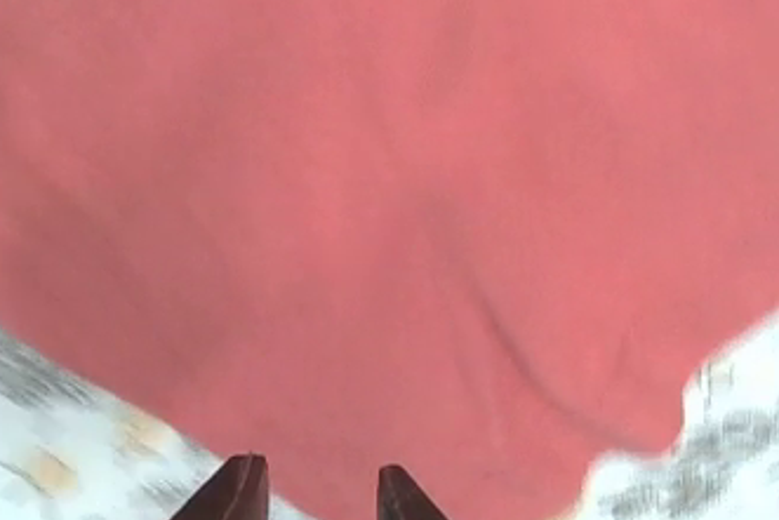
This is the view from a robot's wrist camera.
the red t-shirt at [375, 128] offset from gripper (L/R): 0.011 m right
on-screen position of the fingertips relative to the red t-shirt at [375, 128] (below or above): below
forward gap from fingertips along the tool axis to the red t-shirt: 0.071 m
